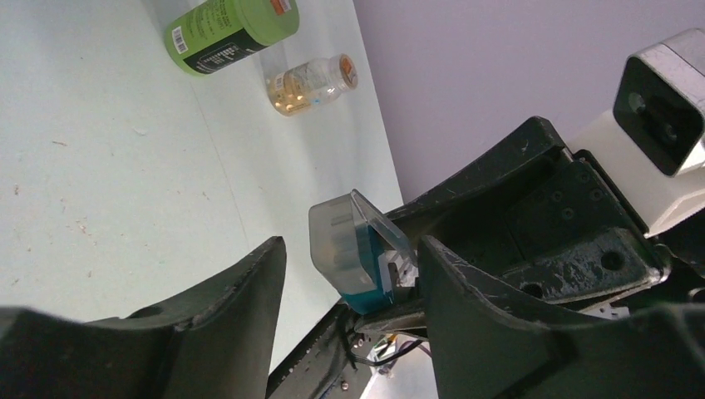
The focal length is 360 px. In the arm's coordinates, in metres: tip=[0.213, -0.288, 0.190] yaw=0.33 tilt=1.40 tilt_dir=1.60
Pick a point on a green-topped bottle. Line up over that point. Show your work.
Green-topped bottle: pixel (229, 33)
Where the gripper would land: (348, 245)
Offset right in the picture ~ 0.008 m (measured parallel to the ground, though from here the point appears left of the landing spot)
Offset up in the picture ~ 0.181 m
Picture right, in the arm's axes = (cos(yaw), sin(yaw)) = (cos(0.33), sin(0.33)) = (0.946, 0.324)
Picture up, in the arm's axes = (-sin(yaw), cos(yaw)) = (-0.324, 0.946)
Move = offset right * picture right + offset up * picture up = 0.008 * (0.946, 0.324) + 0.181 * (-0.324, 0.946) = (-0.051, 0.174) m
Target = tip + move = (0.213, -0.288) + (-0.051, 0.174) = (0.162, -0.114) m
Length of the move = sqrt((-0.051)**2 + 0.174**2) = 0.181 m
Lined up already (within 0.02 m)? 0.181 >= 0.02, so no
